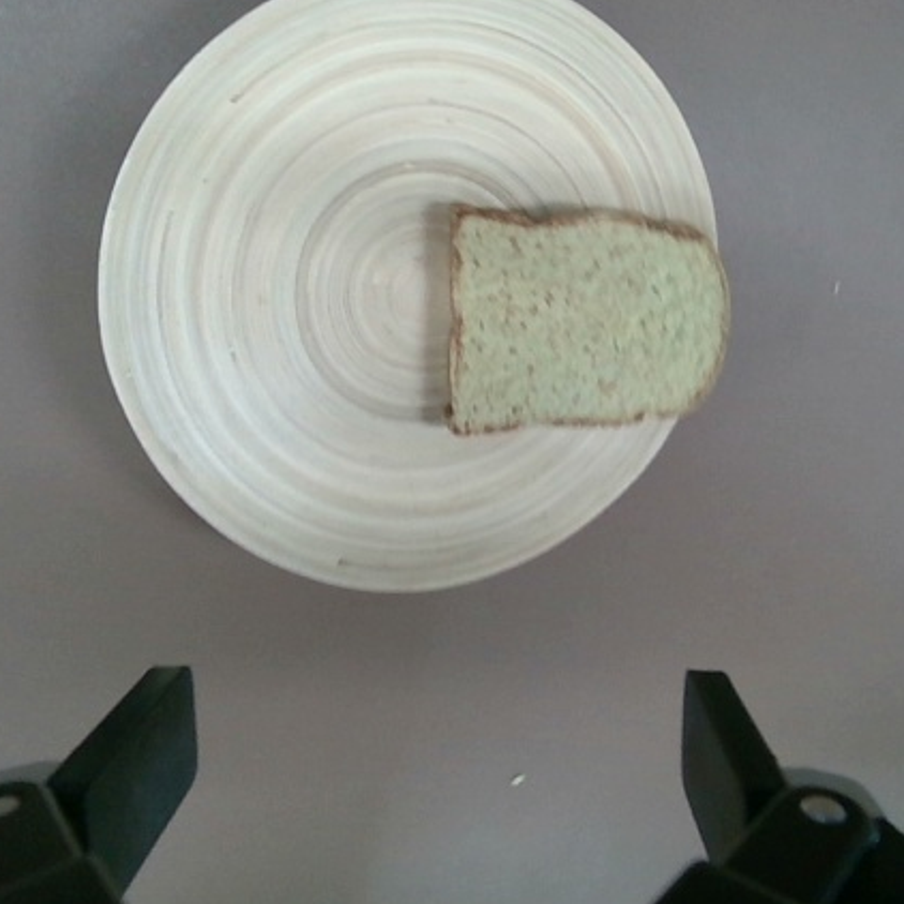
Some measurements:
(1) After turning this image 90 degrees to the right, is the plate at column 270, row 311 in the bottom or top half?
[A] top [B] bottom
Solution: [A] top
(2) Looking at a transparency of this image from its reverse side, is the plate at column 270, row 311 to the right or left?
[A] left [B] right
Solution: [B] right
